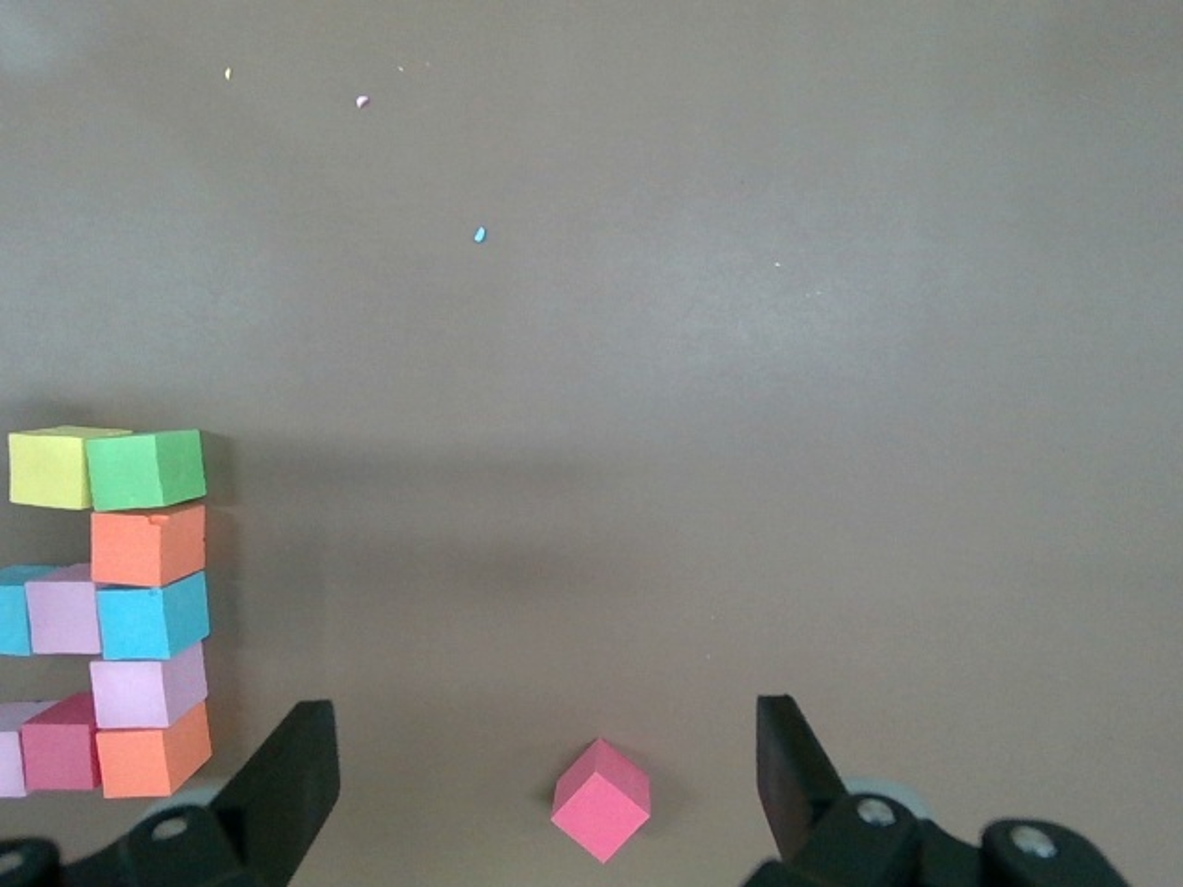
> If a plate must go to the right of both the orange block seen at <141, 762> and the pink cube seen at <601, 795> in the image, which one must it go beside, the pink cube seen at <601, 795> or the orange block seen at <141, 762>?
The pink cube.
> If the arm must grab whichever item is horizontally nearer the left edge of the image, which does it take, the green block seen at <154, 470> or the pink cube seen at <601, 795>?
The green block.
